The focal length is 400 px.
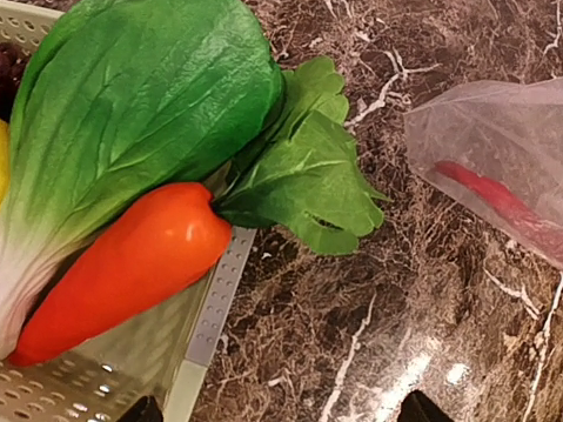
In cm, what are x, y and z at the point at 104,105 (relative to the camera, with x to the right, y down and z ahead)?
(-6.9, -4.1, 14.2)

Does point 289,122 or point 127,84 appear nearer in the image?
point 127,84

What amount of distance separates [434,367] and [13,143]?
288 millimetres

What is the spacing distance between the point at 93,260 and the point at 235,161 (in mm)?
76

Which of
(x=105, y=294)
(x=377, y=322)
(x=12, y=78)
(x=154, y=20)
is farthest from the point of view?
(x=377, y=322)

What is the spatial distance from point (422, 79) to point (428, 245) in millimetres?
147

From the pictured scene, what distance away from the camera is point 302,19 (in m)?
0.322

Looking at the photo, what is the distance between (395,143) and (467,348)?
16.4cm

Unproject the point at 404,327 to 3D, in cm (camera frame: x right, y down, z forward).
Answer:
(8.5, 8.0, 26.1)

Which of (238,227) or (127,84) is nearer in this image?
(127,84)

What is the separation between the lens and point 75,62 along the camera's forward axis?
0.460 ft

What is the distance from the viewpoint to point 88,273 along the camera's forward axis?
160 mm

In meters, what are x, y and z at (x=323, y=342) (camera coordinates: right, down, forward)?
(0.027, 0.085, 0.250)

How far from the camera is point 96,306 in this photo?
0.163 metres

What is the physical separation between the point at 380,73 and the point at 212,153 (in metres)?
0.207

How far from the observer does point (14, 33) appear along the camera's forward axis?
0.675 ft

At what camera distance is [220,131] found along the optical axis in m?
0.161

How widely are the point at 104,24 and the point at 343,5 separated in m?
0.262

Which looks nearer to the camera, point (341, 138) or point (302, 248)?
point (341, 138)

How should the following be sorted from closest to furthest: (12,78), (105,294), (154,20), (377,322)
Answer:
(154,20) → (105,294) → (12,78) → (377,322)

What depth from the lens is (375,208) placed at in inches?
6.64

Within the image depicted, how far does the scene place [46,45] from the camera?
14.8 centimetres

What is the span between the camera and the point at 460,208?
11.60 inches
